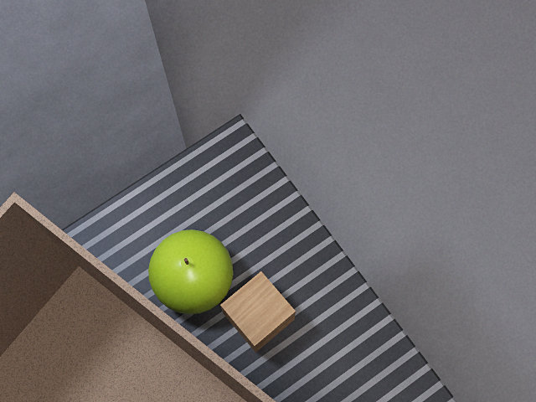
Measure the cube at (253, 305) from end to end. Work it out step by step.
Actual size ≈ 4.2 cm
Edges: (240, 289), (277, 333)
Size in the image = √((277 − 240)² + (333 − 289)²) = 57 px
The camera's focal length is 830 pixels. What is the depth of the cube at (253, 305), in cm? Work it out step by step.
Distance = focal length × actual size ÷ size in the image = 830 × 4.2 ÷ 57 = 61.2 cm
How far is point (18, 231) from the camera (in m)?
0.513
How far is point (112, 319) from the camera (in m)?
0.630
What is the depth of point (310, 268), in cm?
64.4
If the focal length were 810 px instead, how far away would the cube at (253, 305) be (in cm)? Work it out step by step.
Distance = focal length × actual size ÷ size in the image = 810 × 4.2 ÷ 57 = 59.7 cm
